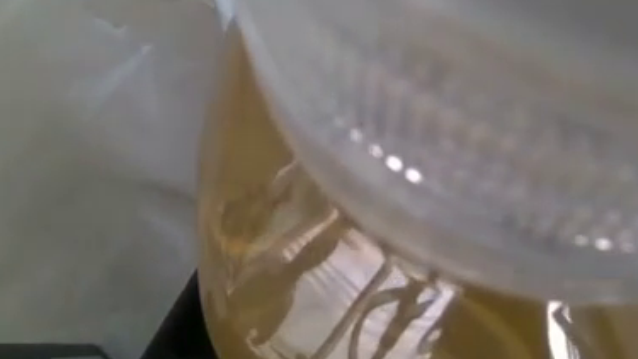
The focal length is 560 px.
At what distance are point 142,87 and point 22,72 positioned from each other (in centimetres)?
3.6

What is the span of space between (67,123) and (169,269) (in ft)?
0.190

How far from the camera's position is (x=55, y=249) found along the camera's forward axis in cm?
18.5

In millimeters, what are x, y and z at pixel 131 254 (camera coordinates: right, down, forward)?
(-60, 24, 185)

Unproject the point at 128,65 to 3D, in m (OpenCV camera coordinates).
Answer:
(-0.063, -0.038, 0.194)

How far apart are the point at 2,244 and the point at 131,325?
0.156 feet

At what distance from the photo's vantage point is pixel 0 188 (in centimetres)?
18.5

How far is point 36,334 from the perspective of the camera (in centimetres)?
17.9

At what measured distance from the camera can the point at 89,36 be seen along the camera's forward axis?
0.193m

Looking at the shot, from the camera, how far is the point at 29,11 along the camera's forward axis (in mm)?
189

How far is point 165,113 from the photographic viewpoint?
7.61 inches

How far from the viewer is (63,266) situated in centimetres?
18.4

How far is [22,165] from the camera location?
18.7 cm

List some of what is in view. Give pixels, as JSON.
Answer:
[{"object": "white cap", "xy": [565, 63]}]
